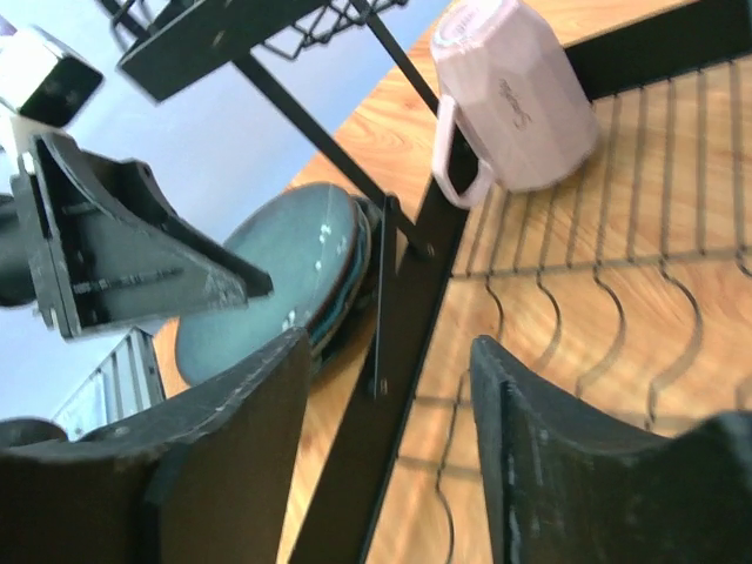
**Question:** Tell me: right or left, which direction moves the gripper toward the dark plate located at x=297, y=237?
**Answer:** left

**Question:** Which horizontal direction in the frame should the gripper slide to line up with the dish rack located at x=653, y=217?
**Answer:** right

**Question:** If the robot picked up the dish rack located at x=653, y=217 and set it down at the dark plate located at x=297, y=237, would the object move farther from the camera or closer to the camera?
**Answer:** farther

